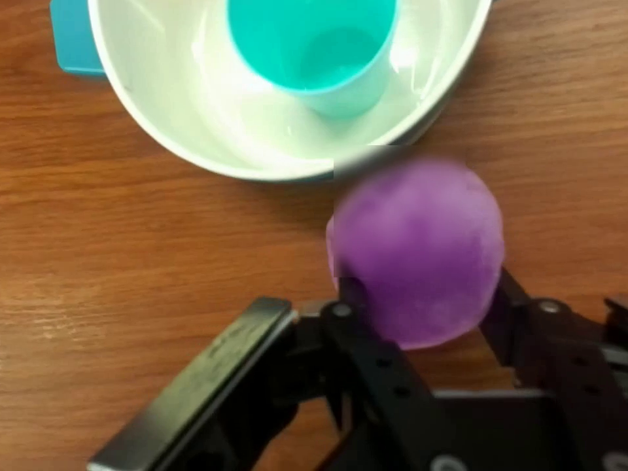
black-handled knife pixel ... no black-handled knife visible
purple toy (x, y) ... (428, 242)
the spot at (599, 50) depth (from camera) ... 7 in
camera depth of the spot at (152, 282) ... 9 in
